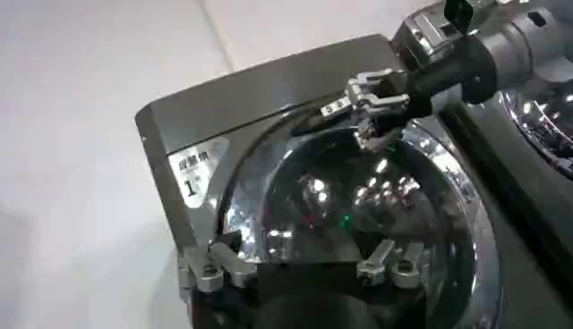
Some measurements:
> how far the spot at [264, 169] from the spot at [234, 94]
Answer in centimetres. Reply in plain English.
It comes to 19.6 centimeters.
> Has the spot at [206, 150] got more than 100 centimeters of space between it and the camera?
no
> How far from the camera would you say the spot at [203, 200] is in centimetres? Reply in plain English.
I'd say 57.4 centimeters.
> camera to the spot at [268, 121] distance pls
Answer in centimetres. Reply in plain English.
It's 64.8 centimeters away.
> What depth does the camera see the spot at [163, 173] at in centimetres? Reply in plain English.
I'd say 59.4 centimeters.
